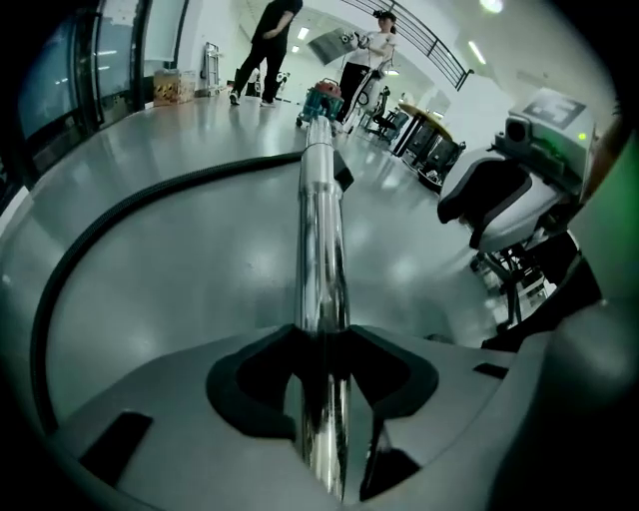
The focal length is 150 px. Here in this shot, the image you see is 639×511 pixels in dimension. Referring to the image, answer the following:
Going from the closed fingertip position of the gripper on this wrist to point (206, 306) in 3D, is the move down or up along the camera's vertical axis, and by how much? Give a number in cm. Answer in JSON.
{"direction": "down", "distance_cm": 3.8}

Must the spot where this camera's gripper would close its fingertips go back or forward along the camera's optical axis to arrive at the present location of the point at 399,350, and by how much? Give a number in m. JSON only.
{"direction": "back", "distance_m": 0.055}

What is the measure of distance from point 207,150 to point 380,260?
806mm

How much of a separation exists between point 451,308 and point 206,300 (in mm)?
707

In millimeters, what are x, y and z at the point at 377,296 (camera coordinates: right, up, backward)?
(141, -109, -343)

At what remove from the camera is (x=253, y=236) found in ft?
1.035

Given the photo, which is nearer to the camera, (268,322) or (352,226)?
(268,322)

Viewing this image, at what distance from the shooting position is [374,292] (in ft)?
1.138

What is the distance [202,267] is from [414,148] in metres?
5.291

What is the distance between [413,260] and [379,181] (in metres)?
0.602

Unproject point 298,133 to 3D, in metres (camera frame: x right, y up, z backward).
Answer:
(-0.161, 0.887, -0.947)

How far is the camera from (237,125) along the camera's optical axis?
2.495 feet

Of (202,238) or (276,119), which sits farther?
(276,119)

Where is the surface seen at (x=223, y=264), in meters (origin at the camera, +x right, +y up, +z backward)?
(-0.183, -0.025, -0.256)

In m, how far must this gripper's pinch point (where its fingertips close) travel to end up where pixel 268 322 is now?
0.166

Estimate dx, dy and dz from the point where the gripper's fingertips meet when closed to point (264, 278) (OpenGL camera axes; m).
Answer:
(-0.113, 0.002, -0.161)

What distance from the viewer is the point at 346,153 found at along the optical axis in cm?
99.7

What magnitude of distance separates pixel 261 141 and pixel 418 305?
99.7 centimetres

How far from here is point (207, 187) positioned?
1.150ft

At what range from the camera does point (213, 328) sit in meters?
0.193

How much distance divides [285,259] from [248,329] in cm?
15.2

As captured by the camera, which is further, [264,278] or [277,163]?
[277,163]

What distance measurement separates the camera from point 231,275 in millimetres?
251

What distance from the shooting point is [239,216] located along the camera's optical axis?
33.3 centimetres

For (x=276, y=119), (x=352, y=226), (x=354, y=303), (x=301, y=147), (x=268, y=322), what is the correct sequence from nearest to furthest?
(x=268, y=322), (x=354, y=303), (x=352, y=226), (x=301, y=147), (x=276, y=119)

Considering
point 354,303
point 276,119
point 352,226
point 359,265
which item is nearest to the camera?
point 354,303

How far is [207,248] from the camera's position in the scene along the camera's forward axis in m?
0.261
